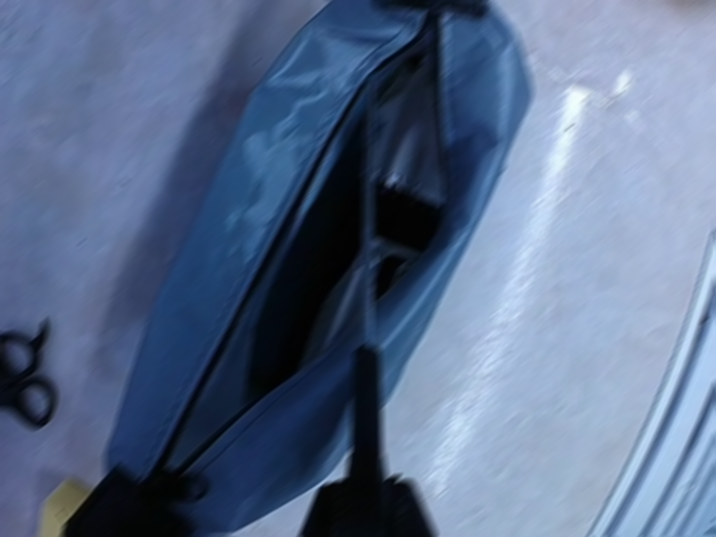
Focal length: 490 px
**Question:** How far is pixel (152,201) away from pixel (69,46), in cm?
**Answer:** 9.9

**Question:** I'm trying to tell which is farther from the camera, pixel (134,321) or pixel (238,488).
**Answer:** pixel (134,321)

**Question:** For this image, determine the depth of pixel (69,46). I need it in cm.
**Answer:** 20.2

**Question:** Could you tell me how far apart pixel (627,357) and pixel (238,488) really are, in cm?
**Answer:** 20.3

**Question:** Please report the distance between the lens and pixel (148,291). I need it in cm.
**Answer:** 21.5

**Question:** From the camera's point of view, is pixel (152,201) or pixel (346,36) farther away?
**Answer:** pixel (152,201)

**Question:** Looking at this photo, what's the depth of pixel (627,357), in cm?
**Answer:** 22.8

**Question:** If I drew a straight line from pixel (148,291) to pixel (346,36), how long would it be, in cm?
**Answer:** 14.7

